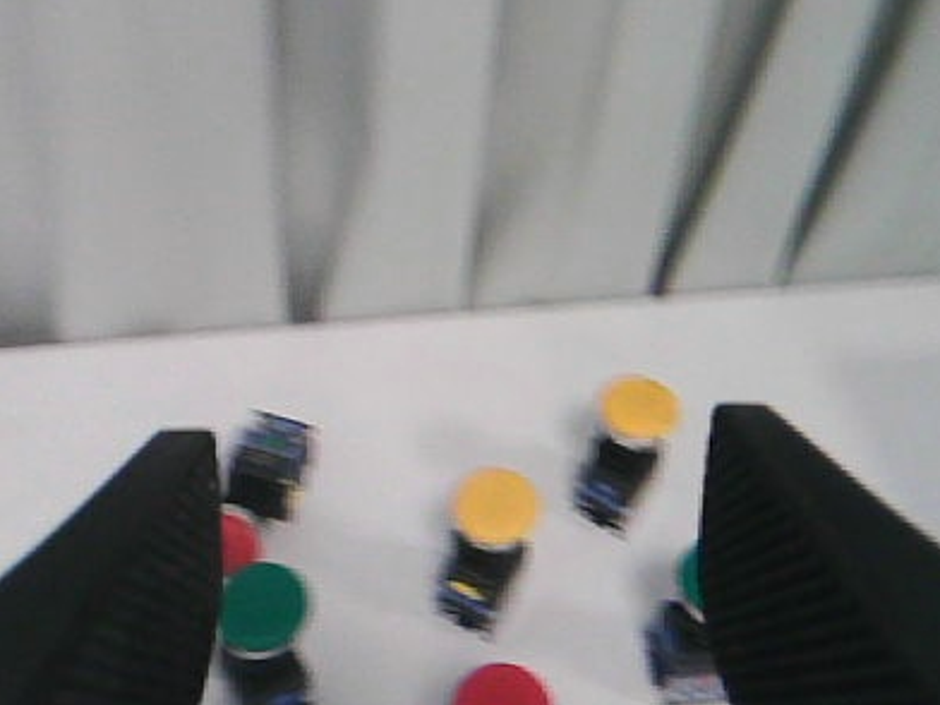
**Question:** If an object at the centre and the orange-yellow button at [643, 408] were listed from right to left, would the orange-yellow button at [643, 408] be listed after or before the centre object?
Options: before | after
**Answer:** before

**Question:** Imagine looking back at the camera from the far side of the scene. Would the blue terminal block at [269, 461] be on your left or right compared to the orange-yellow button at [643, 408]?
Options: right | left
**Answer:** right

